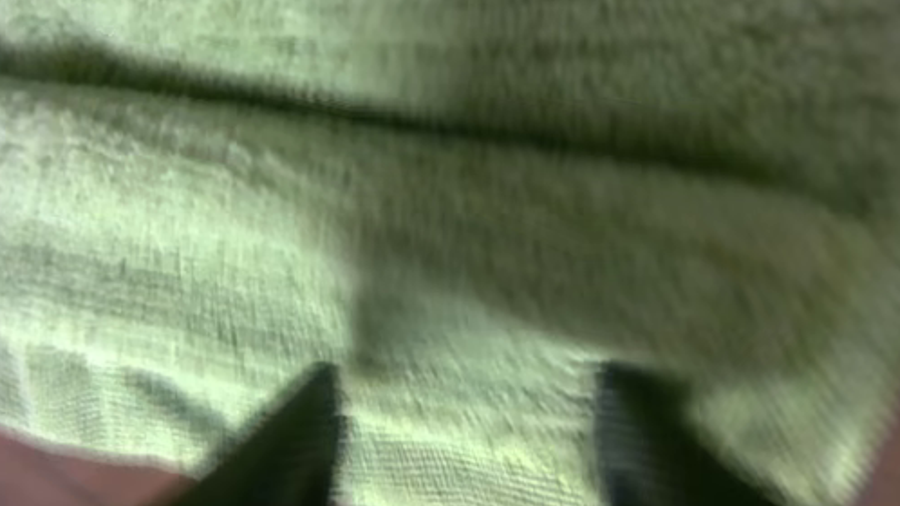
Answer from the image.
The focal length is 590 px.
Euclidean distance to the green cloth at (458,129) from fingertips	2 in
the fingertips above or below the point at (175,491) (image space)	above
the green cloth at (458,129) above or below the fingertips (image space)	above
